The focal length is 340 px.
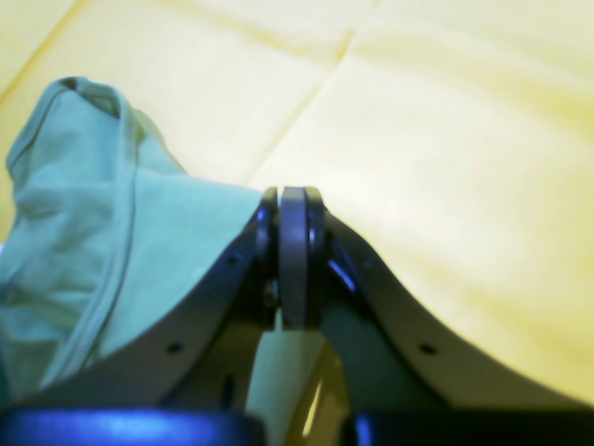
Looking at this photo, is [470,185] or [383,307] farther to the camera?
[470,185]

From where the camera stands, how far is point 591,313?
16.7cm

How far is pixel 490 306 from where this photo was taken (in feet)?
0.570

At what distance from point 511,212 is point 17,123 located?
0.349 meters

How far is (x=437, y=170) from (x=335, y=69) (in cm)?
9.2

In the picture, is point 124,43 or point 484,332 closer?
point 484,332

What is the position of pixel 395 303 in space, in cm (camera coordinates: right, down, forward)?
(2.1, 1.7, 7.2)

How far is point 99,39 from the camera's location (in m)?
0.261

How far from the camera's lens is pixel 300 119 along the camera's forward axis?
0.709ft

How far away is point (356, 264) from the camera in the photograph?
0.276ft

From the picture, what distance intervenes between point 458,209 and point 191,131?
0.173 meters

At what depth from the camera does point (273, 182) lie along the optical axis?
208mm

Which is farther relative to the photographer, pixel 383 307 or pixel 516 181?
pixel 516 181

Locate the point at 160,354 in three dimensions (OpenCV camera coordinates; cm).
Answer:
(-2.3, 2.2, 5.8)

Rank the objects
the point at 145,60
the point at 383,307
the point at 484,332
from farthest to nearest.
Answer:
1. the point at 145,60
2. the point at 484,332
3. the point at 383,307

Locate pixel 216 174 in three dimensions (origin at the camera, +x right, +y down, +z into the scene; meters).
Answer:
(-0.050, -0.031, 0.215)

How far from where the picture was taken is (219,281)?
7.9 cm

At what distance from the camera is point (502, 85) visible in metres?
0.202

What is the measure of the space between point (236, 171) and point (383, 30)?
0.132 meters

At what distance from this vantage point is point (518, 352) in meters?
0.166

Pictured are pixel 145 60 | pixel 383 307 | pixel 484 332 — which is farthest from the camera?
pixel 145 60

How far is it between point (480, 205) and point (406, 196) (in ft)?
0.132

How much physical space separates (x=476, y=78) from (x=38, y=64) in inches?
12.82
